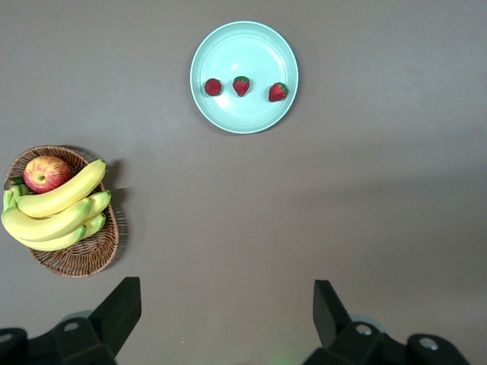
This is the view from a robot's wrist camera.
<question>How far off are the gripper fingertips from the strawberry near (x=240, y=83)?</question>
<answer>44.2 centimeters</answer>
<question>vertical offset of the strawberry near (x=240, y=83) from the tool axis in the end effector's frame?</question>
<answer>21.4 centimeters up</answer>
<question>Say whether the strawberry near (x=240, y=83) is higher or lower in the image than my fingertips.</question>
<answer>higher</answer>
